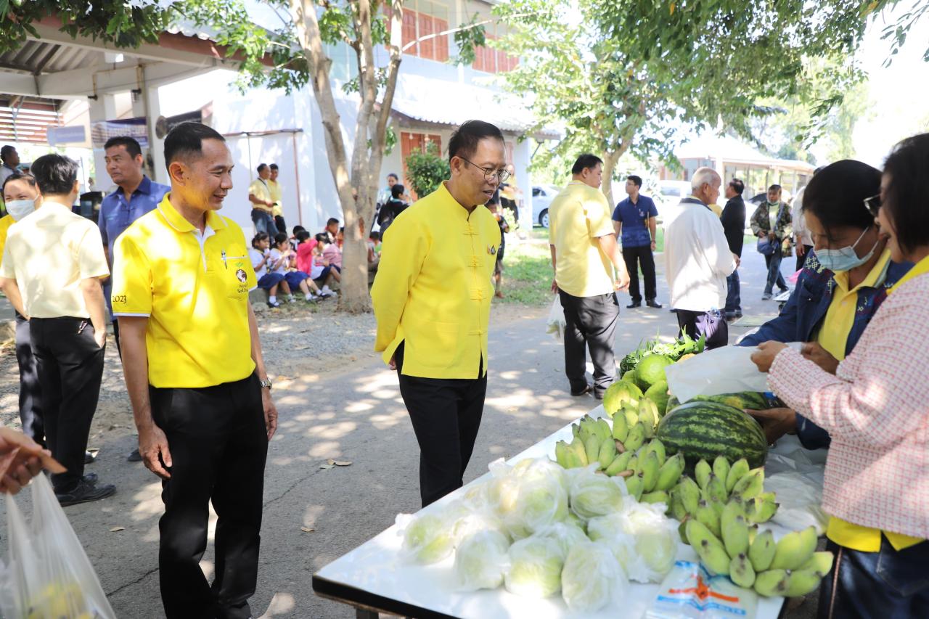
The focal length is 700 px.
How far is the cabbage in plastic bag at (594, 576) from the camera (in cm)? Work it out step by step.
Endpoints: (590, 541), (590, 612)
Actual size ≈ 18.5 cm
Size in the image = 612 − 541 = 71 px
Depth = focal length × actual size / size in the image = 700 × 18.5 / 71 = 182.4 cm
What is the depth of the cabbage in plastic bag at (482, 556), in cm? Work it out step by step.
Endpoints: (483, 529), (482, 590)
Actual size ≈ 16.6 cm
Size in the image = √((483 − 482)² + (590 − 529)²) = 61 px
Depth = focal length × actual size / size in the image = 700 × 16.6 / 61 = 190.5 cm
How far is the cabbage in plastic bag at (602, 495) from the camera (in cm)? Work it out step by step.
Endpoints: (568, 496), (628, 496)
Actual size ≈ 18.0 cm
Size in the image = 628 − 568 = 60 px
Depth = focal length × actual size / size in the image = 700 × 18.0 / 60 = 210.0 cm
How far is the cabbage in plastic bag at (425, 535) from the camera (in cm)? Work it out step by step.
Endpoints: (402, 538), (454, 538)
Actual size ≈ 15.5 cm
Size in the image = 454 − 402 = 52 px
Depth = focal length × actual size / size in the image = 700 × 15.5 / 52 = 208.7 cm
